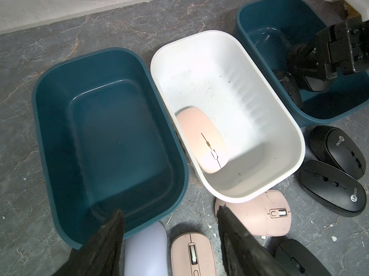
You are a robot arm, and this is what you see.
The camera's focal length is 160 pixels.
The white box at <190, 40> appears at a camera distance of 0.264m.
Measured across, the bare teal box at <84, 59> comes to 0.166m.
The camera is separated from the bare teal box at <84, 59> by 0.241m.
